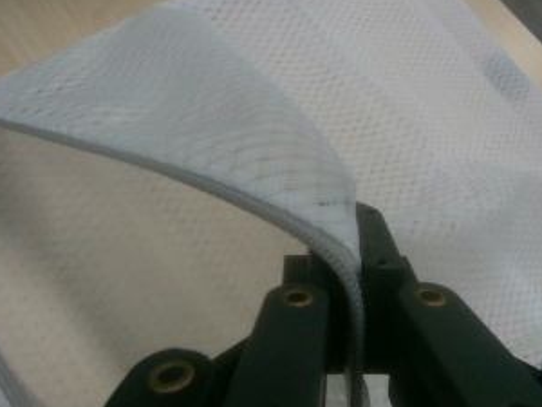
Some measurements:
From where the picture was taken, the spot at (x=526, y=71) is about 33.8 centimetres away.
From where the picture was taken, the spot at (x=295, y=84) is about 26.5 centimetres away.
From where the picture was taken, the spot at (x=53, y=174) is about 21.1 centimetres away.
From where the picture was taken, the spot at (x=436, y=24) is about 32.6 centimetres away.
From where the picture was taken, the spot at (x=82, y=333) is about 18.8 centimetres away.
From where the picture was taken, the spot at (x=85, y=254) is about 20.0 centimetres away.
